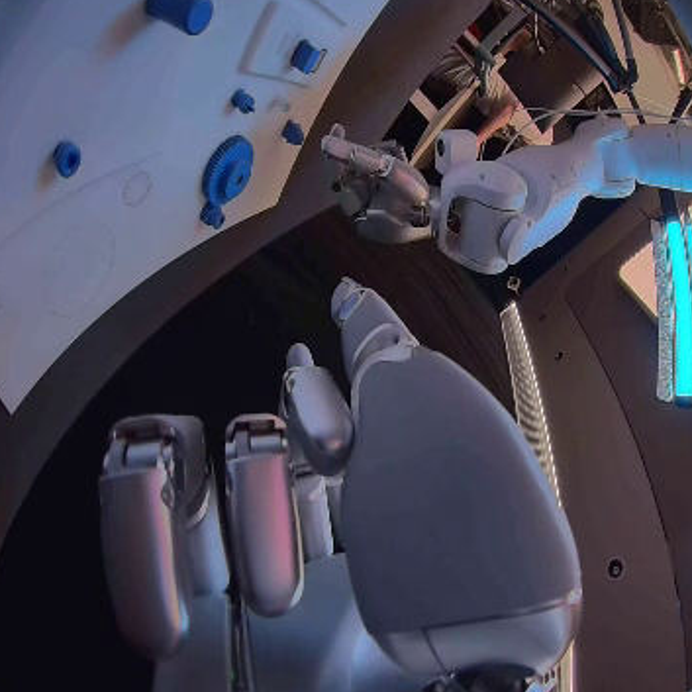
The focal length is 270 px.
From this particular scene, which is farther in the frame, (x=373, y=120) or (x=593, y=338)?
(x=593, y=338)

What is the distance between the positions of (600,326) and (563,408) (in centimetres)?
66.7

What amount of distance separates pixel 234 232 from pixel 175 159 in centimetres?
18.9

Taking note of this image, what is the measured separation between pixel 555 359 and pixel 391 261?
1.487 m

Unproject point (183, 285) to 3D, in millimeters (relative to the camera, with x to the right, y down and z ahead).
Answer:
(-213, -69, 313)

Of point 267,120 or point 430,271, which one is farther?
point 430,271

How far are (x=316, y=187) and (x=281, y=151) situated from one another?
0.762ft

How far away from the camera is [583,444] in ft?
3.660

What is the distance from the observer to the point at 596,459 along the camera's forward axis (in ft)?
3.221

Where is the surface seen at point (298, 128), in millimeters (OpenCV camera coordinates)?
(-59, -208, 281)

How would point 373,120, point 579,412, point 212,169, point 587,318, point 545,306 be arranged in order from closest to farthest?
1. point 212,169
2. point 373,120
3. point 579,412
4. point 587,318
5. point 545,306

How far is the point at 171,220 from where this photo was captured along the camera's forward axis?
0.700ft

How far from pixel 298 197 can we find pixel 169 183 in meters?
0.330

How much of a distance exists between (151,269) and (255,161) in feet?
0.482

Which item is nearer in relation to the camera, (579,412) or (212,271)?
(212,271)

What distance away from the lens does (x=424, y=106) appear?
1.391 meters

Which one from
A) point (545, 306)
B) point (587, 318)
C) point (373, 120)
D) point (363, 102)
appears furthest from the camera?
point (545, 306)

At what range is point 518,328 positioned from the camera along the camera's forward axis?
2339 mm

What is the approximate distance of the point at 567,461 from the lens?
1.148m

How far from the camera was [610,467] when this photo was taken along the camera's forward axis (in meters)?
0.885

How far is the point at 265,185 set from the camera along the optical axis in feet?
1.102

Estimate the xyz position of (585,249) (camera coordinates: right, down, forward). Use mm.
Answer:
(2475, -935, 2041)

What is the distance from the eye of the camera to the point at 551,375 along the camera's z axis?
1.645m
